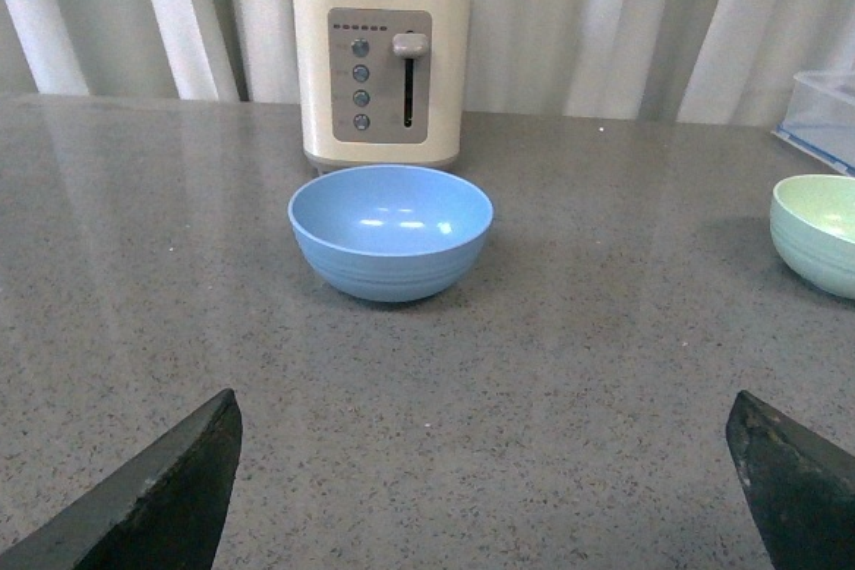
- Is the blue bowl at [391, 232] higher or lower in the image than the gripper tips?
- higher
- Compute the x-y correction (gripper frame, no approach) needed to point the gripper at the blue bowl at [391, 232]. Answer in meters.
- left: 0.034 m, down: 0.125 m
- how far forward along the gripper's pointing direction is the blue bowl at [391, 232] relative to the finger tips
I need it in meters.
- roughly 0.348 m
